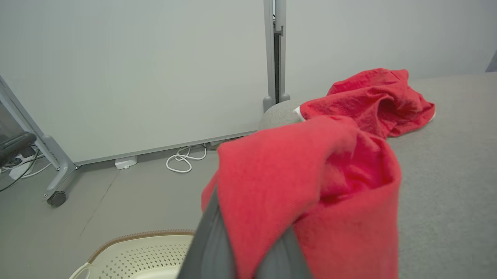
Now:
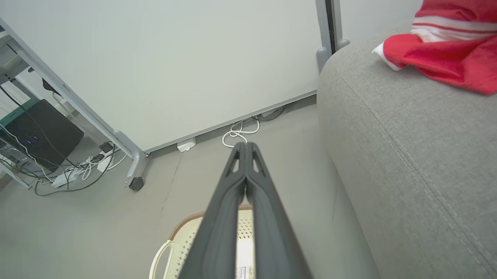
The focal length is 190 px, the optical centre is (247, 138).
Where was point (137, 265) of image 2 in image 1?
out of view
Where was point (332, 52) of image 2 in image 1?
[275, 102]
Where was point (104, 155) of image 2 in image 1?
[21, 161]
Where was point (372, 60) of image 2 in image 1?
[294, 119]
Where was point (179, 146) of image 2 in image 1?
[117, 163]
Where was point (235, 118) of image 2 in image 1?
[183, 143]
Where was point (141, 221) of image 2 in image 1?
[54, 242]
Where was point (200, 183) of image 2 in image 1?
[133, 205]
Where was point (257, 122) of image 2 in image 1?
[204, 150]
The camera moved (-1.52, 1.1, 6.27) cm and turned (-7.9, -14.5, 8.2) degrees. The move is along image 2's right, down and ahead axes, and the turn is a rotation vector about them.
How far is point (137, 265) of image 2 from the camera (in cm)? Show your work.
Match in image 1: out of view, so can't triangulate
Estimated depth: about 60.6 cm
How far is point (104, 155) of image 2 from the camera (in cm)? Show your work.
Match in image 1: (21, 161)
Lens distortion: too large to triangulate
Estimated depth: about 126.1 cm
